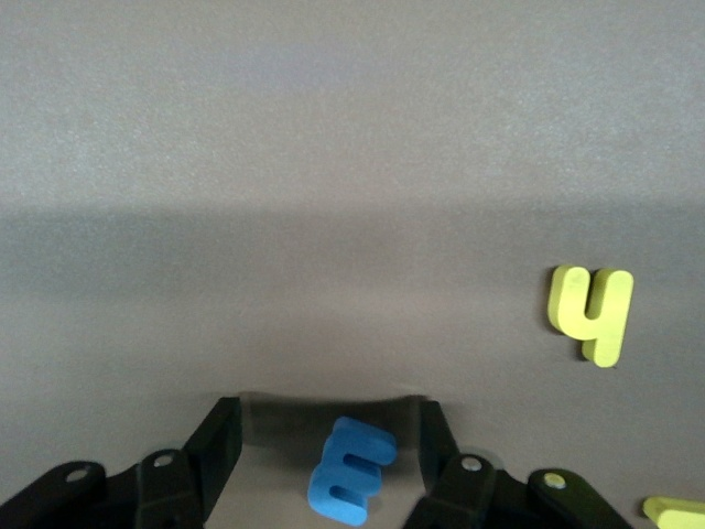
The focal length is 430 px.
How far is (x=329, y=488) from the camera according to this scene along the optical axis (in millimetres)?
151

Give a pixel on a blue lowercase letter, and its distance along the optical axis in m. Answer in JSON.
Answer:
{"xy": [350, 470], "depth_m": 0.149}

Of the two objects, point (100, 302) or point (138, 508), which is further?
point (100, 302)

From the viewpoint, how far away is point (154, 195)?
14.1 centimetres

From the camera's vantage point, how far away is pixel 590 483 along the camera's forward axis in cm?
15.8

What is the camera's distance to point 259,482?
159mm

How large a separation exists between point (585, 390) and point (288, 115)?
0.140 metres

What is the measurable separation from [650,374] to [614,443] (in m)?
0.029

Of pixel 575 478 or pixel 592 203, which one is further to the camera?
pixel 592 203

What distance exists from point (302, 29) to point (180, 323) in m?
0.105

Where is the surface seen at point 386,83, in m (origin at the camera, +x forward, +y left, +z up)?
(0.134, -0.010, 0.059)

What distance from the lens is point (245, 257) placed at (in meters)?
0.145

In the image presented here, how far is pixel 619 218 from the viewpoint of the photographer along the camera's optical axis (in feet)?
0.462

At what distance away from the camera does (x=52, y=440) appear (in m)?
0.158

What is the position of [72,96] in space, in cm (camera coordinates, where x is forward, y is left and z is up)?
(13.6, 9.1, 5.6)

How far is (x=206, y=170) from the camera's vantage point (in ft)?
0.458

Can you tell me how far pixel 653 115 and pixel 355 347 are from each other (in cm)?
12.3
